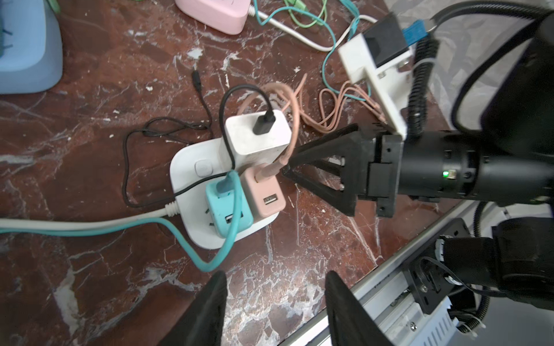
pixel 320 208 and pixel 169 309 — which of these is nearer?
pixel 169 309

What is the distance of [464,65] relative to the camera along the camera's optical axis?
48.9 cm

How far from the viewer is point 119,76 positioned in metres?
0.211

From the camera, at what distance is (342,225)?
272mm

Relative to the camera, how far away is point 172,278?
18.0 cm

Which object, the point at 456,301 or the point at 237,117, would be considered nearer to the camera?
the point at 237,117

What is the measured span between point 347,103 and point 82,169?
1.219ft

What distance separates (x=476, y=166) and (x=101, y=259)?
0.310 m

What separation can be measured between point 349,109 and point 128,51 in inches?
12.96

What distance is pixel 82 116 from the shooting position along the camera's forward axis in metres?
0.187

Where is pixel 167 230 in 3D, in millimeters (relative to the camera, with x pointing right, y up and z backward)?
(-105, -53, -189)

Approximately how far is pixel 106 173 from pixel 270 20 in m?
0.300

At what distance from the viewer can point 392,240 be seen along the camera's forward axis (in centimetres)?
30.2

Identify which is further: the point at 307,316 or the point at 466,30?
the point at 466,30

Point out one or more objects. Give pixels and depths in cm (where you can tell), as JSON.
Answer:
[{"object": "teal cable", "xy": [180, 236]}, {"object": "black cable", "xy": [127, 167]}, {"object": "small dusty-pink cube plug", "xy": [265, 194], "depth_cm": 15.6}, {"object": "flat white square socket block", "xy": [185, 180], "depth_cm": 18.2}, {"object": "small teal cube plug", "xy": [222, 207], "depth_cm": 14.0}, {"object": "tall white charger plug", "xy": [258, 137], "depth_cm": 15.6}]

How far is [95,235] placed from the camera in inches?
6.58

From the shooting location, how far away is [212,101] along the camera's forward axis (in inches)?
9.75

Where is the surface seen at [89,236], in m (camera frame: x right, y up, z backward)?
(-0.158, -0.052, -0.165)
